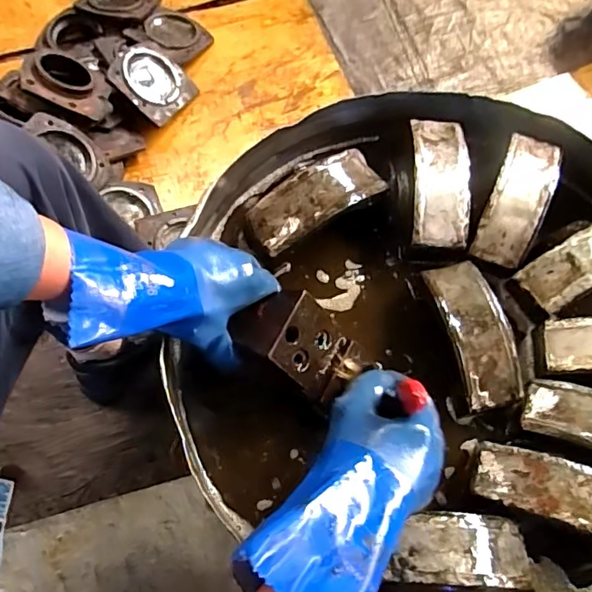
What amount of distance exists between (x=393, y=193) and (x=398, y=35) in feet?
2.821

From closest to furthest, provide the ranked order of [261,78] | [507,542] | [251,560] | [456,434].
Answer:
[251,560] → [507,542] → [456,434] → [261,78]

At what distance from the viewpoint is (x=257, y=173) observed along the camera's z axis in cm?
63.8

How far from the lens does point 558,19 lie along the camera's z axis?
4.464 feet

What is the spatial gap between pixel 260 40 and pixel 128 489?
105.1 centimetres

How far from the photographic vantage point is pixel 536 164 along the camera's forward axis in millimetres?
614

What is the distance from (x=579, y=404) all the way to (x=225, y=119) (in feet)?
3.040

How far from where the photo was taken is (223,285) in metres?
0.468

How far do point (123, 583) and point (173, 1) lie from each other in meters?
1.284

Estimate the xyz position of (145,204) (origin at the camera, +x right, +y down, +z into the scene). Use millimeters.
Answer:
(-291, -171, 989)

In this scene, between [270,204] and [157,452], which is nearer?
[270,204]

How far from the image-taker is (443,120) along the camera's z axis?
64.4 centimetres

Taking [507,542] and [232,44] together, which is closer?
[507,542]

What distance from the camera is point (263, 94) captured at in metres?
1.202

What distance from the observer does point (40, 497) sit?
0.774 metres

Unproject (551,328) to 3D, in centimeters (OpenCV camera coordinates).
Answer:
(26.7, 3.8, 54.8)

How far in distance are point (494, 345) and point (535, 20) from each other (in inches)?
44.95

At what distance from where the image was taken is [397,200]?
0.609 meters

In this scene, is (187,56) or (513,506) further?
(187,56)

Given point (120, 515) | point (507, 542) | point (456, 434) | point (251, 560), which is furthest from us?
point (120, 515)

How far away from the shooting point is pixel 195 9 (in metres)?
1.309

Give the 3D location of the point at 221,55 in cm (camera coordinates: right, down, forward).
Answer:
(-17.6, -54.6, 124.4)

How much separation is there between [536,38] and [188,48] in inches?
32.27
